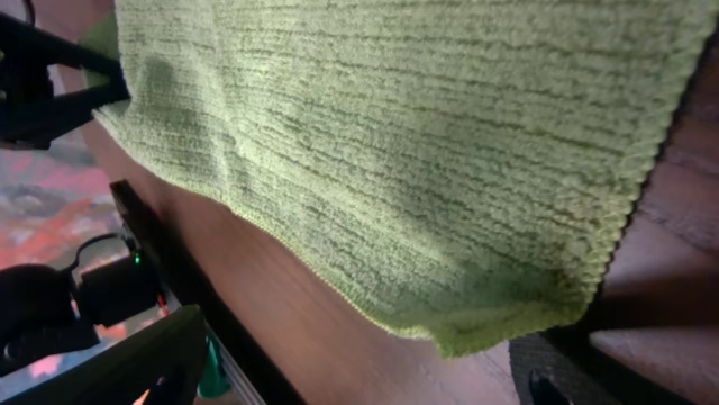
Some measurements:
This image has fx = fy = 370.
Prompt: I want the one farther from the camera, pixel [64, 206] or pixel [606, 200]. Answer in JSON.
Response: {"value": "pixel [64, 206]"}

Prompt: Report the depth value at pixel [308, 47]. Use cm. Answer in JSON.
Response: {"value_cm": 11.9}

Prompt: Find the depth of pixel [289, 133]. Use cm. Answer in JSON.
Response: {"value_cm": 14.3}

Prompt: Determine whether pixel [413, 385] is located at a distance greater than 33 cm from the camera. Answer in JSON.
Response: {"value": false}

